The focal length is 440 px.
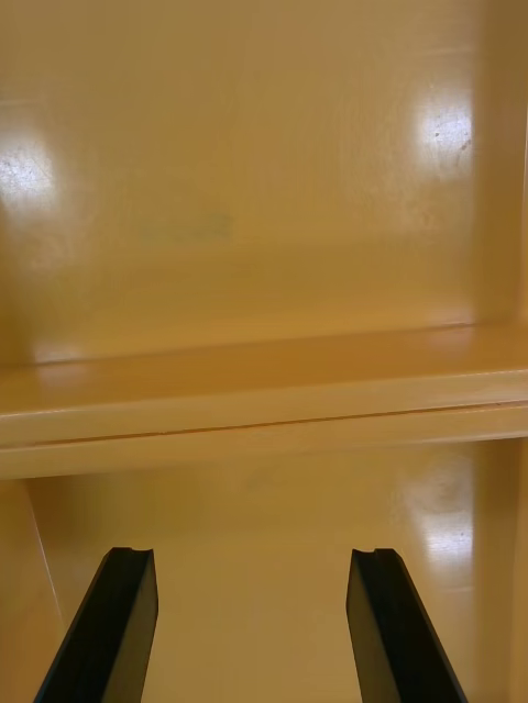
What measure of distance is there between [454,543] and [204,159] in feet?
0.893

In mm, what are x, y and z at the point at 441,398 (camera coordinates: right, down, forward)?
(78, 20, 180)

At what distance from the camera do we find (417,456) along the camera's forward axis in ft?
0.848

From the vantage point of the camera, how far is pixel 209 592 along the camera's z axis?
0.286 metres

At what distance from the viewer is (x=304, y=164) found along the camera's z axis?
0.705ft

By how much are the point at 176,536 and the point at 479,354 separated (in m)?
0.207

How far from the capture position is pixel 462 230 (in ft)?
0.732

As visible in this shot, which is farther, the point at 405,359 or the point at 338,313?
the point at 338,313

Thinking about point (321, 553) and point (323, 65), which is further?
point (321, 553)

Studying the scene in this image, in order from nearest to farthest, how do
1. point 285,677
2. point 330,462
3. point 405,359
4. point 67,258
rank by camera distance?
point 405,359, point 67,258, point 330,462, point 285,677

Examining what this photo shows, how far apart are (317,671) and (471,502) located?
0.536 ft

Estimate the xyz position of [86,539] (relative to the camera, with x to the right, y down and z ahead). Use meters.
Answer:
(-0.108, 0.121, 0.276)

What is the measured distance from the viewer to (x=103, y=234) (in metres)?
0.226

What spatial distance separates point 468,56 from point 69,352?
25.0cm

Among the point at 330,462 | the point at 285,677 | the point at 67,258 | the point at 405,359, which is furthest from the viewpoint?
the point at 285,677

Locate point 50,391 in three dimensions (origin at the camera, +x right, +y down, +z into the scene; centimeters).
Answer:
(-9.7, 1.9, 20.5)

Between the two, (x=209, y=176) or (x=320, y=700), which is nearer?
(x=209, y=176)

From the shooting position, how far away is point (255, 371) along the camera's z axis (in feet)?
0.664

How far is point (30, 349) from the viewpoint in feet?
0.796

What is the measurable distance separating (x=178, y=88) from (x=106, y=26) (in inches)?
1.65

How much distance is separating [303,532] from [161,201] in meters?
0.212

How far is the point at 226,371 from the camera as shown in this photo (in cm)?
20.6

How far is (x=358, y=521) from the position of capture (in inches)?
10.64
